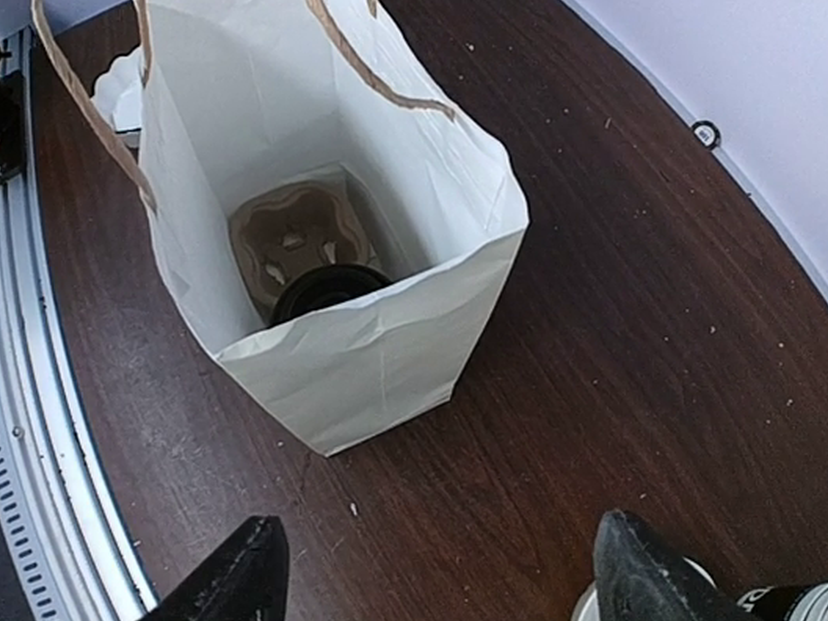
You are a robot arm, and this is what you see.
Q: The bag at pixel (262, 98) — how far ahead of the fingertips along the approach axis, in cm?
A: Estimated 29.2 cm.
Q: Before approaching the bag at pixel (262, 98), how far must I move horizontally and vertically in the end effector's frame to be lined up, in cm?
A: In the gripper's own frame, pointing the fingers straight at the bag at pixel (262, 98) calls for a shift of 11.8 cm to the left and 5.4 cm up.
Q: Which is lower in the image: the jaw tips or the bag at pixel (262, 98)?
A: In the image, the jaw tips appear lower than the bag at pixel (262, 98).
